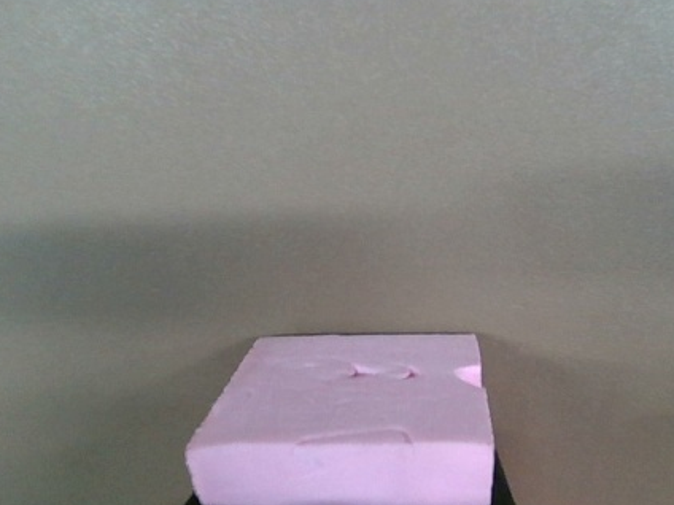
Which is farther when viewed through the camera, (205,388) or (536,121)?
(205,388)

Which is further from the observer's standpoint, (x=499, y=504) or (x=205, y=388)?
(x=205, y=388)

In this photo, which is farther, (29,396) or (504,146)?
(29,396)

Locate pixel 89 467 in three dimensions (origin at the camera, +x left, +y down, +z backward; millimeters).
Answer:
(80, 70, -209)

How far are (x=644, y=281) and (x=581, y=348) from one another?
0.026 meters

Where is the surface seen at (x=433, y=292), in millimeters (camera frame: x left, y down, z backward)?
(-28, 12, -174)

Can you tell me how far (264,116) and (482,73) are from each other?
0.195ft

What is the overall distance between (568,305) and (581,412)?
0.033 m

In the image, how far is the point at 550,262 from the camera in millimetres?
166

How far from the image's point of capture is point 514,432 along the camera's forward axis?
0.180m

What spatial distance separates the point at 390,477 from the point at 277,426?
0.084 ft

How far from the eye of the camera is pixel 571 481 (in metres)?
0.180

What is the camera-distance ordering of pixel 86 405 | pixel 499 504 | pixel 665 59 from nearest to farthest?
pixel 499 504 < pixel 665 59 < pixel 86 405

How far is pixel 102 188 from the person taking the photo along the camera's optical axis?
0.602 ft

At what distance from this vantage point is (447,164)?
16.3 cm

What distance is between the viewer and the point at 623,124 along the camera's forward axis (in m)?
0.153

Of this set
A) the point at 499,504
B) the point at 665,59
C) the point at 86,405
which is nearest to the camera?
the point at 499,504

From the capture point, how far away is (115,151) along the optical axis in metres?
0.180

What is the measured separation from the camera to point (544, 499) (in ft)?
0.601

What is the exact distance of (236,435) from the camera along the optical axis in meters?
0.126

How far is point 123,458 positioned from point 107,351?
37 mm

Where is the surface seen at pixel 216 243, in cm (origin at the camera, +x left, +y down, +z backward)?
(3.4, -0.3, -18.1)

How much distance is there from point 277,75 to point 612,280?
0.353 feet
